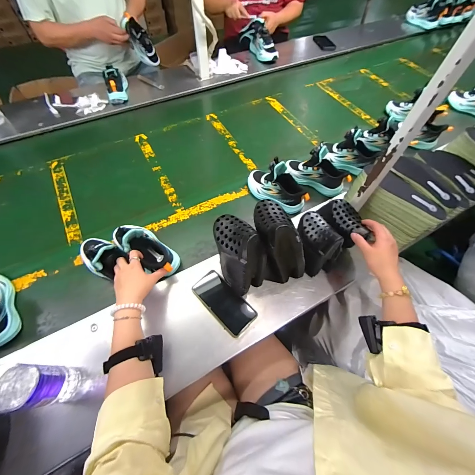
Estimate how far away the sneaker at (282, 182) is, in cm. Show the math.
Edge pixels: (256, 169), (291, 214)
Physical span across the line of sight ≈ 17.1 cm
Apparent span = √((291 - 256)² + (214 - 169)²) = 57 px
Focal length ≈ 230 px
Distance from the camera = focal length · physical span / apparent span = 230 · 17.1 / 57 = 69.0 cm
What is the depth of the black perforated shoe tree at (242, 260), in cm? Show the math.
Edge pixels: (227, 214), (245, 294)
Physical span across the line of sight ≈ 18.4 cm
Apparent span = √((245 - 227)² + (294 - 214)²) = 82 px
Distance from the camera = focal length · physical span / apparent span = 230 · 18.4 / 82 = 51.6 cm
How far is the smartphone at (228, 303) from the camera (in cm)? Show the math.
Edge pixels: (200, 279), (247, 326)
Physical span across the line of sight ≈ 15.9 cm
Apparent span = √((247 - 200)² + (326 - 279)²) = 66 px
Distance from the camera = focal length · physical span / apparent span = 230 · 15.9 / 66 = 55.4 cm
